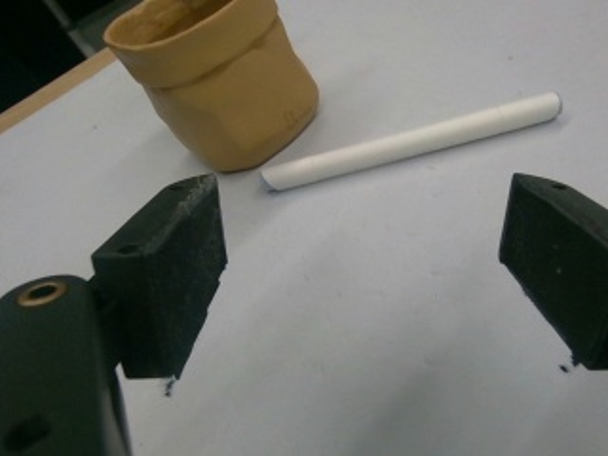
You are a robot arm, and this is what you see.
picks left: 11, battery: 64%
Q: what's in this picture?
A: a tan, pot-like container and a thin white stick sit on a pale surface, with dark gripper fingers in the foreground.
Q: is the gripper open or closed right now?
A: the gripper is open.
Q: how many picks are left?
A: there are 11 picks left.
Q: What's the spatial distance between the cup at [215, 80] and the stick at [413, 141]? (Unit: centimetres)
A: 9.3 centimetres.
